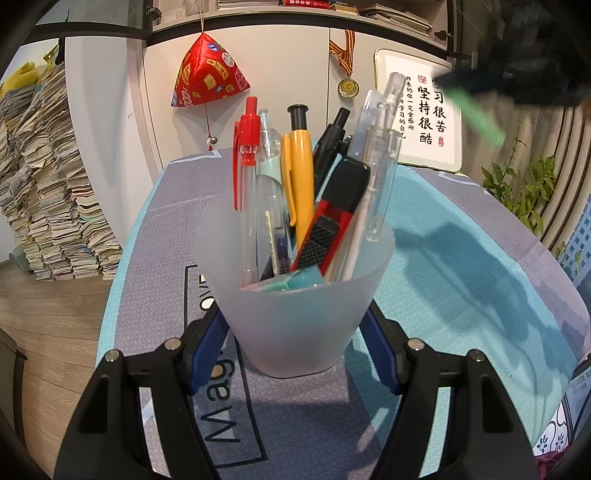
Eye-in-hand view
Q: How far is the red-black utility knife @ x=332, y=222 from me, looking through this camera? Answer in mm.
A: 80 millimeters, roughly.
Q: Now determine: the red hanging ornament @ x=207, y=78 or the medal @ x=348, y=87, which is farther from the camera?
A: Farther: the medal
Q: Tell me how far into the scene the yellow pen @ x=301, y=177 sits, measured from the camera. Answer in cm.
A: It's about 9.0 centimeters away.
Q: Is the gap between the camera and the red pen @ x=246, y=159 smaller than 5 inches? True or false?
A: true
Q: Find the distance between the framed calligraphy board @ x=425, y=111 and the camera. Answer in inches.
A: Somewhere near 12.9 inches.
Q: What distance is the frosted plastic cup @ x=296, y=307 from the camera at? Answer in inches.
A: Looks like 2.6 inches.
